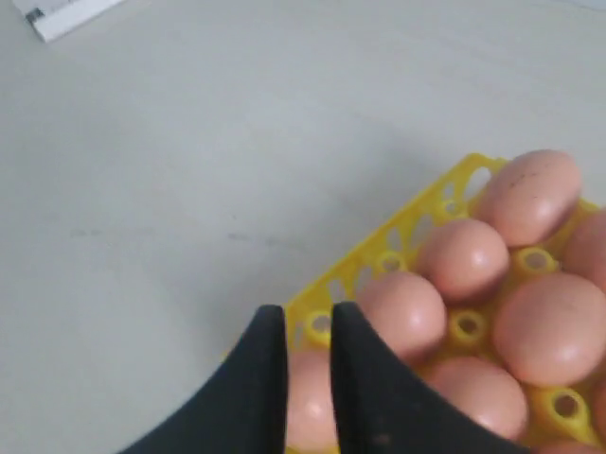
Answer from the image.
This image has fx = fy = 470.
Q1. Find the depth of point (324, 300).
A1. 25 cm

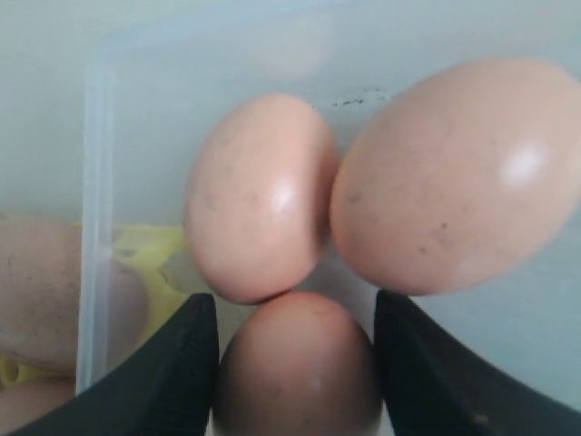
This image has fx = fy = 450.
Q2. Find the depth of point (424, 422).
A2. 8 cm

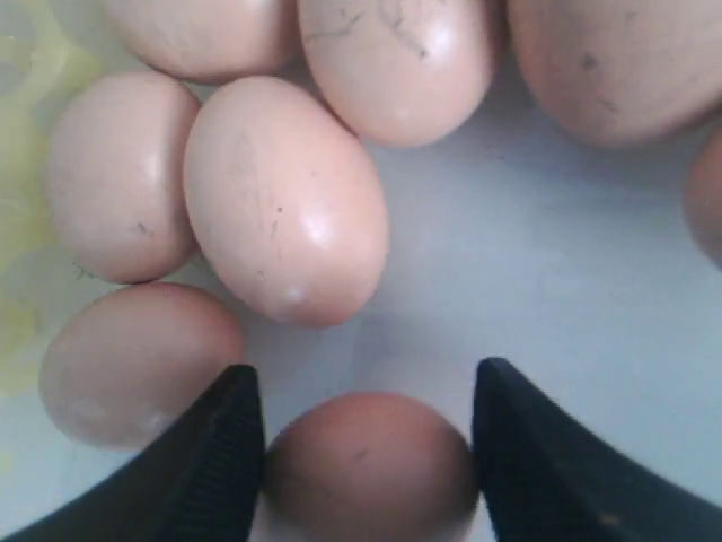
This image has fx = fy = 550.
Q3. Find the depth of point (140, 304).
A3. 14 cm

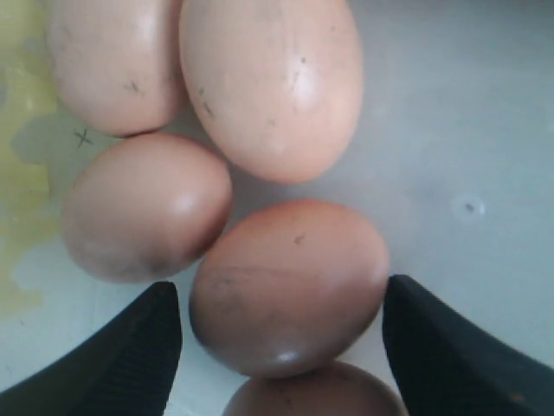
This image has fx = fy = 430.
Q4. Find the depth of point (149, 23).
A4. 11 cm

